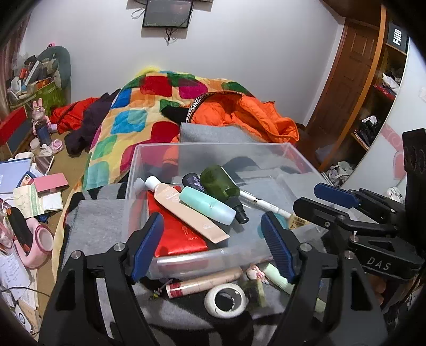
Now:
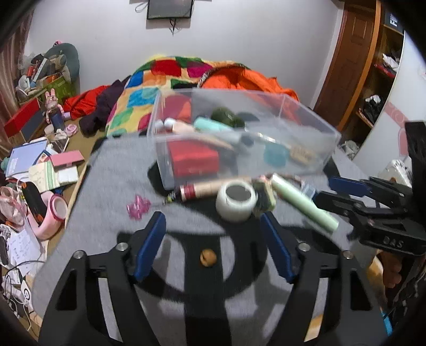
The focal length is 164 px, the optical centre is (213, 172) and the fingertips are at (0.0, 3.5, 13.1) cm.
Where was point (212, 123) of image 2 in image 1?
[201, 198]
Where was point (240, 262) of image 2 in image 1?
out of view
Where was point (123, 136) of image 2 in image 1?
[100, 195]
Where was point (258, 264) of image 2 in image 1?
out of view
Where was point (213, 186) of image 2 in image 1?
[201, 284]
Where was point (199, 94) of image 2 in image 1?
[188, 147]
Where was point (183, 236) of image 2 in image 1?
[172, 331]
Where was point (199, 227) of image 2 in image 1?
[188, 323]
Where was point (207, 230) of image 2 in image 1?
[196, 326]
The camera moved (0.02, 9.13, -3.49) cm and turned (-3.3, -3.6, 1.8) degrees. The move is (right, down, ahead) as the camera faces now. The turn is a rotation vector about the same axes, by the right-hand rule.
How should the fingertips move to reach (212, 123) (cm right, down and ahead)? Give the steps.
Match in image 1: (201, 198)
Lens distortion: small
Corrected for the turn = (201, 198) rotated by (3.3, 3.6, -1.8) degrees = (212, 189)
Disparity in y = 189 - 123 = 66 px
Pixels from centre = 189 - 172 = 17 px
Depth = (focal length * move down - pixels from centre * move ahead) / disparity = (164 * 9.13 - 17 * (-3.49)) / 66 = (1497.32 - (-59.33)) / 66 = 1556.65 / 66 = 23.6 cm
Right of the camera: about -0.1 cm
Down from the camera: about -7.2 cm
From the fingertips = (right, down, depth) - fingertips = (-0.1, -7.2, 23.6) - (0.0, 3.5, 13.1) = (-0.1, -10.7, 10.5) cm
Between the fingers? no
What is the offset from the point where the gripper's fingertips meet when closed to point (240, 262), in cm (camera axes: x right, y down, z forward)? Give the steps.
Match in image 1: out of view, so can't triangulate
Estimated depth: about 12.8 cm
Right of the camera: about 2.4 cm
Down from the camera: about 8.1 cm
From the fingertips = (right, down, depth) - fingertips = (2.4, 8.1, 12.8) - (0.0, 3.5, 13.1) = (2.4, 4.6, -0.3) cm
Between the fingers? no
